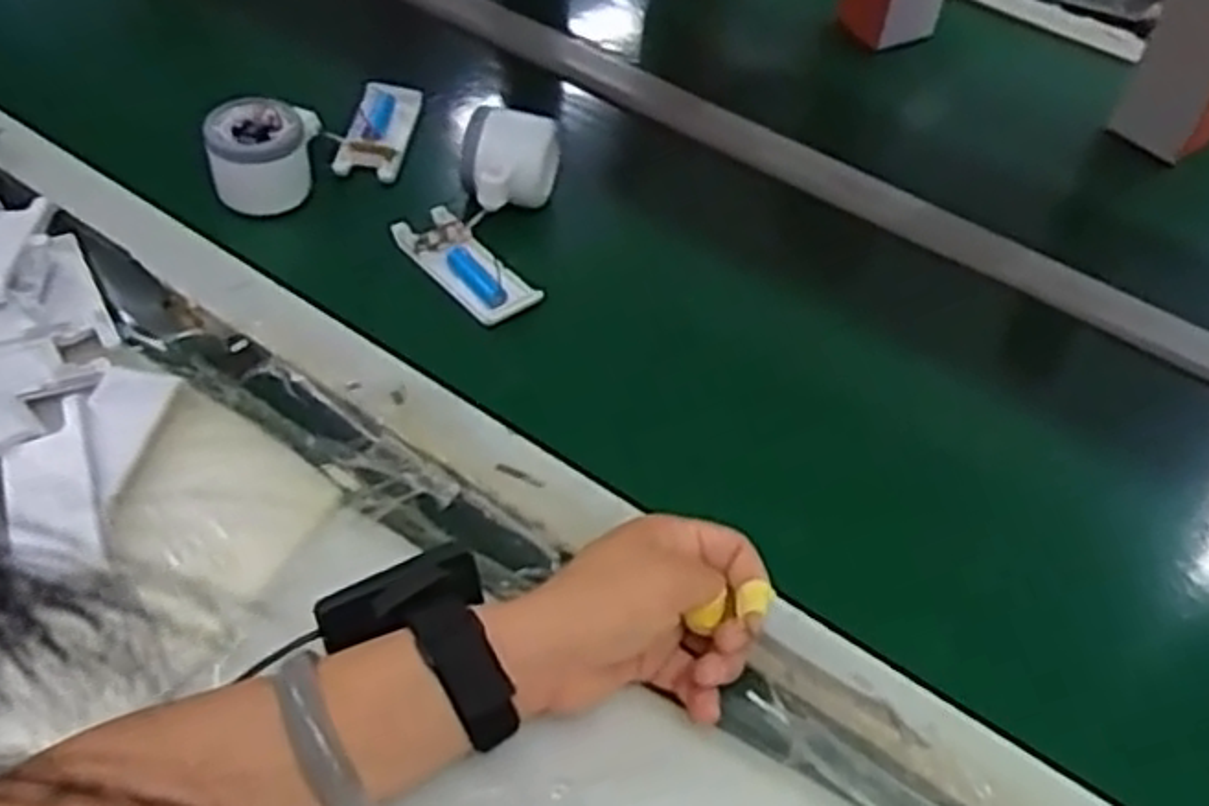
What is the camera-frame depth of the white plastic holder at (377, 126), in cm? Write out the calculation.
Opposite edges: (378, 81), (345, 176)
Actual span across the line of sight ≈ 6.9 cm
Span in the image = √((378 − 345)² + (176 − 81)²) = 101 px
Focal length ≈ 1090 px
Depth = focal length × actual span / span in the image = 1090 × 6.9 / 101 = 74.5 cm
